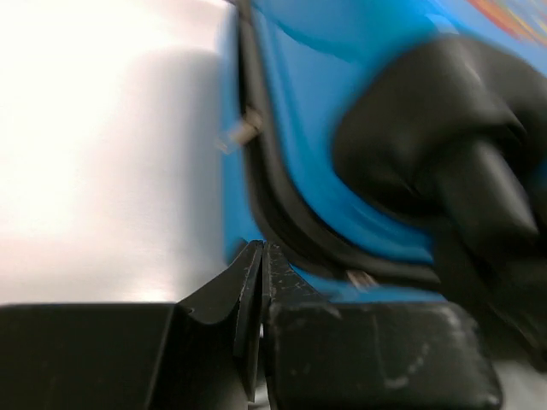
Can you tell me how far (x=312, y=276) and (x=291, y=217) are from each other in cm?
3.3

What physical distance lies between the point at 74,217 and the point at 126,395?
10.49 inches

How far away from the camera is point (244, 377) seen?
88 millimetres

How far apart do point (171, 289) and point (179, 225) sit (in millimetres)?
60

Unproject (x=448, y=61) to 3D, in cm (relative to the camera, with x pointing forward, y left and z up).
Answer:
(11.8, -6.1, 5.3)

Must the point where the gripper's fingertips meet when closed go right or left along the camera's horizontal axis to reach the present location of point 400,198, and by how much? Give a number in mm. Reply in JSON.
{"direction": "right", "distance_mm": 59}

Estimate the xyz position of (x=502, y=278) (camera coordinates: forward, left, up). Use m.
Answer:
(0.099, -0.067, -0.020)

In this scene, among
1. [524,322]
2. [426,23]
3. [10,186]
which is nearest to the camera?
[524,322]

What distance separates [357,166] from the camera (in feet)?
0.477

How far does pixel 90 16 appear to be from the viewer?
0.396m

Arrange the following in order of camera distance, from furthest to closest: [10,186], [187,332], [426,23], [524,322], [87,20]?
1. [87,20]
2. [10,186]
3. [426,23]
4. [524,322]
5. [187,332]

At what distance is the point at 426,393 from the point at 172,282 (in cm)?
25.2

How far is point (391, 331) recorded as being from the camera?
0.105 feet

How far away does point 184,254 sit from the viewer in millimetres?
277

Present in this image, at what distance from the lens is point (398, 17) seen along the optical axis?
0.129m

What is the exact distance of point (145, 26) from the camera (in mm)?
433

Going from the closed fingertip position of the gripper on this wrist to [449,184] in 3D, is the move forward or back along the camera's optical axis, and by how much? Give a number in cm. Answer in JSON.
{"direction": "back", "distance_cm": 3.7}

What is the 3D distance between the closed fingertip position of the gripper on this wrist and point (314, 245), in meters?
0.036

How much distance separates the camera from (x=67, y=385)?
0.029 meters

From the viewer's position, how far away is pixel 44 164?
0.878ft

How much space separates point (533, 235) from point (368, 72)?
8.6 centimetres

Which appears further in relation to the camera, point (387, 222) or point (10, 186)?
point (10, 186)

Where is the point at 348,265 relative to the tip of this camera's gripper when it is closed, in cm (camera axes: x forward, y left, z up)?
(2.6, -4.4, -1.3)

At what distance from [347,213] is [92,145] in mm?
248

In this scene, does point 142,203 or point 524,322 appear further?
point 142,203

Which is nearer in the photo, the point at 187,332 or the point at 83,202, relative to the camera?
the point at 187,332

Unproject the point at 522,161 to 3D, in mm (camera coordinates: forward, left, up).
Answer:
(116, -87, 17)
